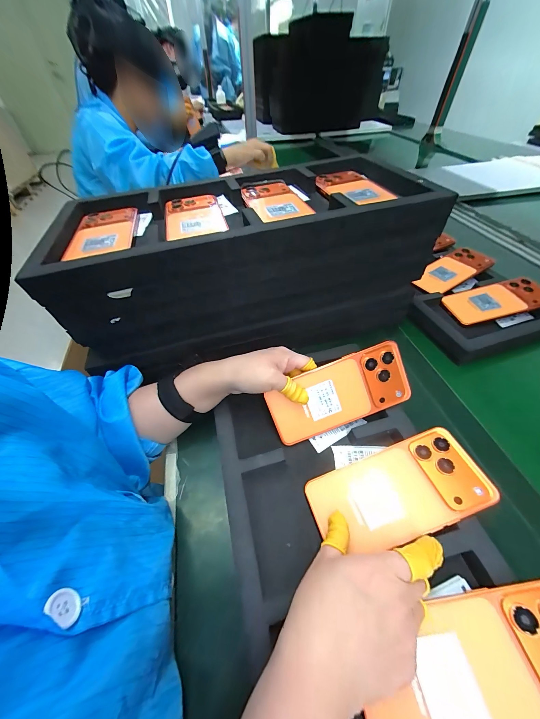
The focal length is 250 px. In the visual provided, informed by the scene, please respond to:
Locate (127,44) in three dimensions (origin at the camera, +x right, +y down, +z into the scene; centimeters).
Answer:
(-36.2, -80.5, 64.3)

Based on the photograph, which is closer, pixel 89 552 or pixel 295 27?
pixel 89 552

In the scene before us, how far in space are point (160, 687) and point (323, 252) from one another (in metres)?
0.399

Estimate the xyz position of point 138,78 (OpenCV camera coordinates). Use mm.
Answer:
(-357, -768, 687)

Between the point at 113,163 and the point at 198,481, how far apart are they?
749 millimetres

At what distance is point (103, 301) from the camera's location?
27.4 cm

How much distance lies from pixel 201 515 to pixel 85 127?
35.46 inches

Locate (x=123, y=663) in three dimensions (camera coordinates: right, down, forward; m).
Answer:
(-0.085, 0.175, 0.145)

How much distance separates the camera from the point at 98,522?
0.614 feet

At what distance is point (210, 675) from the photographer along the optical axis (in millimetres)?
201

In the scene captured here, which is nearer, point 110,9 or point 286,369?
point 286,369

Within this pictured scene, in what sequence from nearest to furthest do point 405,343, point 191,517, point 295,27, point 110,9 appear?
point 191,517, point 405,343, point 110,9, point 295,27

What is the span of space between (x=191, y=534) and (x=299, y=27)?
192.4 centimetres

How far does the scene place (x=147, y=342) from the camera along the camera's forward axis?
1.073 ft

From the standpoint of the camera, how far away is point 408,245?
33.8 cm

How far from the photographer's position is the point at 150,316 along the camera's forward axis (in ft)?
0.995

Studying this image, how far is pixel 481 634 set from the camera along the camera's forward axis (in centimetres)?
18.3

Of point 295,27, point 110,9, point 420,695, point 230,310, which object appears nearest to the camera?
point 420,695

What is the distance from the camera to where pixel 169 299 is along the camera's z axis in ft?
0.976

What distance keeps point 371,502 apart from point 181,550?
0.653ft

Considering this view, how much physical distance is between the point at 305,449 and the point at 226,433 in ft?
0.311

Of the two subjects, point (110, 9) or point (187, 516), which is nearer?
point (187, 516)

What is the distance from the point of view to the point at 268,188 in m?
0.381
